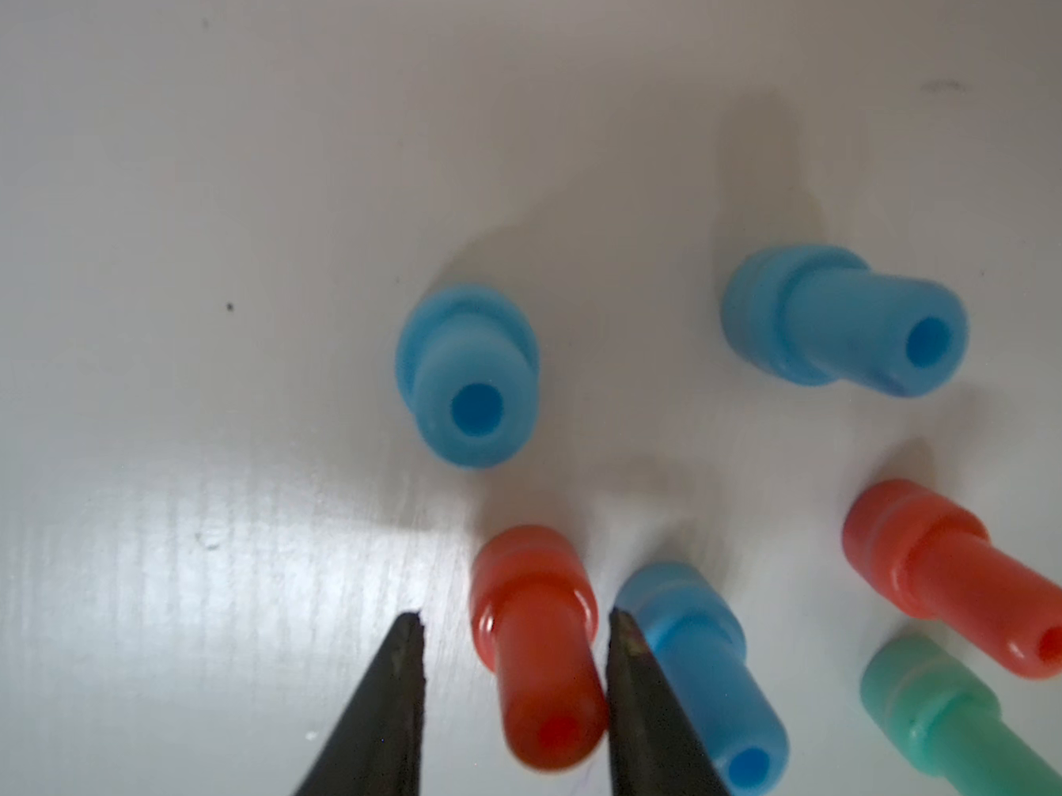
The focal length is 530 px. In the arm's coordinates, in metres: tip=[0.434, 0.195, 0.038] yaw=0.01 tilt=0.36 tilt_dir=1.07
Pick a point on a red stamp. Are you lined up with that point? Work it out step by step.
Red stamp: pixel (534, 645)
Going straight down, the gripper lands at: (519, 650)
Error right in the image ≈ 0.002 m
Error up in the image ≈ 0.004 m
Image right, in the arm's axes = (cos(yaw), sin(yaw)) = (cos(0.01), sin(0.01)) = (1.000, 0.010)
Image up, in the arm's axes = (-sin(yaw), cos(yaw)) = (-0.010, 1.000)
Move = error right × image right + error up × image up = 0.002 × (1.000, 0.010) + 0.004 × (-0.010, 1.000) = (0.002, 0.004) m
New position = tip + move = (0.434, 0.195) + (0.002, 0.004) = (0.436, 0.199) m
Distance to move = √(0.002² + 0.004²) = 0.004 m
Lined up (within 0.02 m)? 0.004 < 0.02, so yes
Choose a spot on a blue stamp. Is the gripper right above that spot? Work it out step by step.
Blue stamp: pixel (698, 672)
Going straight down, the gripper lands at: (519, 650)
Error right in the image ≈ 0.035 m
Error up in the image ≈ -0.008 m
Image right, in the arm's axes = (cos(yaw), sin(yaw)) = (cos(0.01), sin(0.01)) = (1.000, 0.010)
Image up, in the arm's axes = (-sin(yaw), cos(yaw)) = (-0.010, 1.000)
Move = error right × image right + error up × image up = 0.035 × (1.000, 0.010) + (-0.008) × (-0.010, 1.000) = (0.035, -0.008) m
New position = tip + move = (0.434, 0.195) + (0.035, -0.008) = (0.469, 0.187) m
Distance to move = √(0.035² + (-0.008)²) = 0.036 m
Lined up (within 0.02 m)? 0.036 ≥ 0.02, so no
